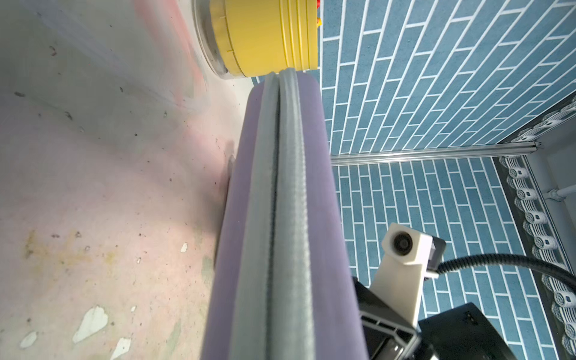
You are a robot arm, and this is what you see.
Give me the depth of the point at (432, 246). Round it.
around 0.17 metres
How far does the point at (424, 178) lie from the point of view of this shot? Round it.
around 0.79 metres
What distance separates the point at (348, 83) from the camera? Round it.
around 0.53 metres
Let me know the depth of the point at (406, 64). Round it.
around 0.48 metres
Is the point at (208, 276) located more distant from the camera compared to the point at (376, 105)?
nope
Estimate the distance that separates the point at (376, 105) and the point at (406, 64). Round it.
around 0.13 metres
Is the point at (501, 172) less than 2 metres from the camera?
yep
